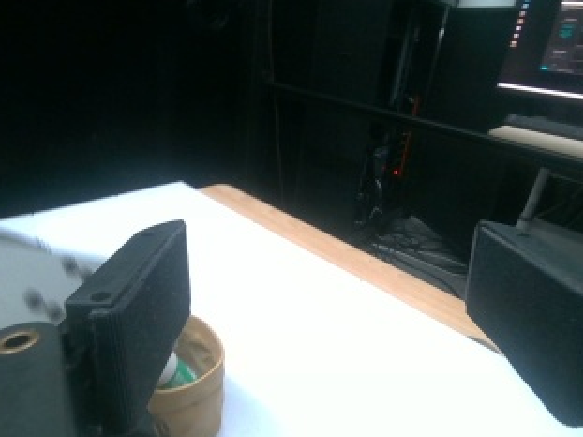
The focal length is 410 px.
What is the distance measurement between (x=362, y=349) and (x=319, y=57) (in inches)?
50.23

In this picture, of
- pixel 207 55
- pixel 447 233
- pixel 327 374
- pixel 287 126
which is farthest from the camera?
pixel 447 233

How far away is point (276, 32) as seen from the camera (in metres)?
1.502

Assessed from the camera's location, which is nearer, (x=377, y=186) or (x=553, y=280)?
(x=553, y=280)

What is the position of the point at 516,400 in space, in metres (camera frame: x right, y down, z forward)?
(0.203, 0.164, 0.367)

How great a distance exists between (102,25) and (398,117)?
920 mm

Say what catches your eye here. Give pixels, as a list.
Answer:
- tan cup (194,376)

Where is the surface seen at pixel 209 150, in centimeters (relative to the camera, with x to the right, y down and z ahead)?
(-32.9, -26.9, 162.0)

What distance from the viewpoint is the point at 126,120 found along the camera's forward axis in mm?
1344

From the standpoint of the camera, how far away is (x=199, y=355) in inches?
12.31

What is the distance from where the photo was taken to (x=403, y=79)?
203.4cm

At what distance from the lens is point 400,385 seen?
1.211ft

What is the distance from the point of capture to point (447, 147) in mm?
1927

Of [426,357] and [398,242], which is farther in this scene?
[398,242]

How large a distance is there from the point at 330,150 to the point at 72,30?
0.955 m

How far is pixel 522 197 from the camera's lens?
66.33 inches

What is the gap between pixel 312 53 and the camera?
1437 mm

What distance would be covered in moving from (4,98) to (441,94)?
5.768ft
